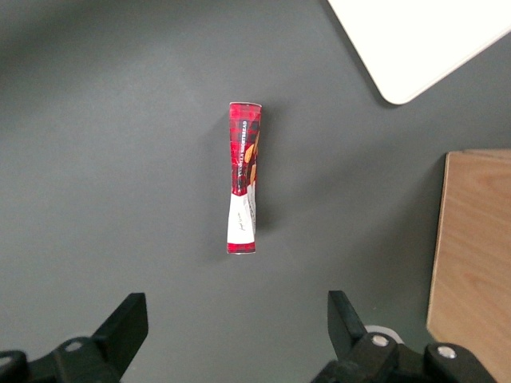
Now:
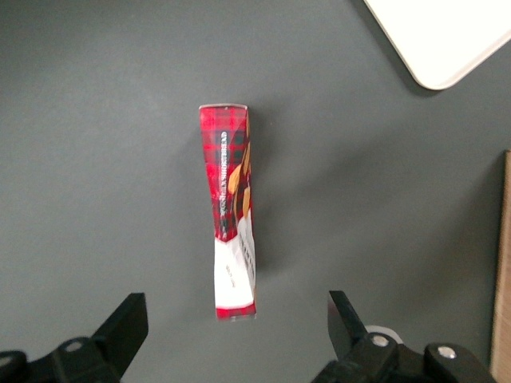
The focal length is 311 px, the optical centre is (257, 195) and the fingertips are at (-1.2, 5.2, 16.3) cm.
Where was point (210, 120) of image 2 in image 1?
[236, 112]
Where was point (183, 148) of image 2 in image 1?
[209, 131]
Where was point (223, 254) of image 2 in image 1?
[237, 204]
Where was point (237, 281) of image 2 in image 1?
[244, 225]
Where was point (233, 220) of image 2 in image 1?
[245, 182]
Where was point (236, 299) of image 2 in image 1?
[242, 239]
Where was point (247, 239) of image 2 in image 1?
[251, 201]
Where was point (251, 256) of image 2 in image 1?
[254, 214]
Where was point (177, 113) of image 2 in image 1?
[208, 105]
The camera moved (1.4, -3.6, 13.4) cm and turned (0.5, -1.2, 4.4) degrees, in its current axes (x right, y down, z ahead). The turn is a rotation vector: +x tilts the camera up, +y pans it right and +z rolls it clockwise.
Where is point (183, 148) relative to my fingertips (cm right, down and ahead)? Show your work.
Match in image 1: (209, 131)
Lens distortion: small
Corrected for the turn = (209, 131) rotated by (-0.5, 1.2, -4.4) degrees = (211, 138)
Parallax in x = 211 - 183 = 28 px
Pixels from centre = 211 - 257 = -46 px
Depth = (focal length * move right - pixels from centre * move ahead) / parallax = (311 * 1.4 - (-46) * 13.4) / 28 = (435.4 - (-616.4)) / 28 = 1051.8 / 28 = 37.6 cm
Right of the camera: about -9.0 cm
Down from the camera: about -5.8 cm
Offset = (right, down, depth) - fingertips = (-9.0, -5.8, 37.6) - (-1.2, 5.2, 16.3) = (-7.8, -11.0, 21.3) cm
Is that point where the fingertips would close? no
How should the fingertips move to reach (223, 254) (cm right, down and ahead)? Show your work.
Match in image 1: (237, 204)
Lens distortion: small
Corrected for the turn = (237, 204) rotated by (-0.5, 1.2, -4.4) degrees = (244, 208)
Parallax in y = 208 - 254 = -46 px
Pixels from centre = 208 - 195 = 13 px
Depth = (focal length * move down - pixels from centre * move ahead) / parallax = (311 * (-3.6) - 13 * 13.4) / (-46) = (-1119.6 - 174.2) / (-46) = -1293.8 / (-46) = 28.1 cm
Right of the camera = (x - centre x) * depth / focal length = (223 - 257) * 28.1 / 311 = -3.1 cm
Down from the camera = (y - centre y) * depth / focal length = (254 - 195) * 28.1 / 311 = 5.3 cm
Offset = (right, down, depth) - fingertips = (-3.1, 5.3, 28.1) - (-1.2, 5.2, 16.3) = (-1.9, 0.1, 11.8) cm
Is that point where the fingertips would close? no
